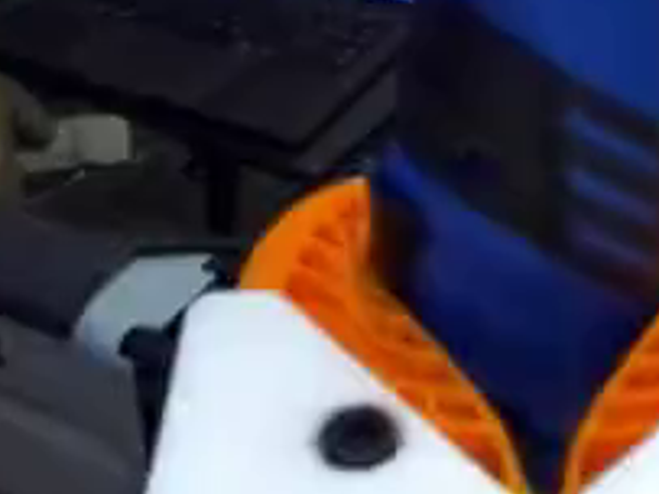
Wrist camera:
Question: How far is point (228, 50) from where the picture was taken? A rough figure will do.
Answer: approximately 95 cm

Question: Compute the depth of point (121, 82) in camera coordinates. A rough figure will do.
Answer: approximately 91 cm

Question: Any idea how far point (141, 160) is from point (43, 307)? A rough figure will do.
Answer: approximately 190 cm

